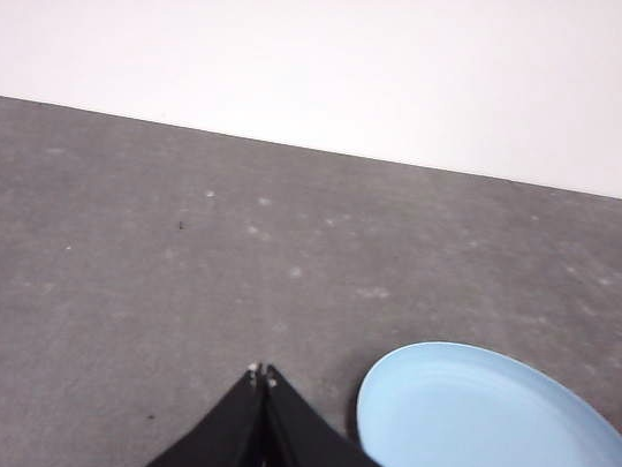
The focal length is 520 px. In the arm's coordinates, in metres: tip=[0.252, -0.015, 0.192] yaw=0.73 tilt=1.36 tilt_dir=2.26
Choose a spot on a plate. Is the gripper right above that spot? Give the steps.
Plate: pixel (449, 412)
Spot straight below the gripper: below the picture
Offset right in the picture ≈ 0.177 m
Offset up in the picture ≈ 0.178 m
Picture right, in the arm's axes = (cos(yaw), sin(yaw)) = (cos(0.73), sin(0.73)) = (0.745, 0.667)
Picture up, in the arm's axes = (-sin(yaw), cos(yaw)) = (-0.667, 0.745)
Move = offset right × picture right + offset up × picture up = 0.177 × (0.745, 0.667) + 0.178 × (-0.667, 0.745) = (0.013, 0.251) m
New position = tip + move = (0.252, -0.015) + (0.013, 0.251) = (0.265, 0.236) m
Length of the move = √(0.013² + 0.251²) = 0.251 m
Lined up (within 0.02 m)? 0.251 ≥ 0.02, so no
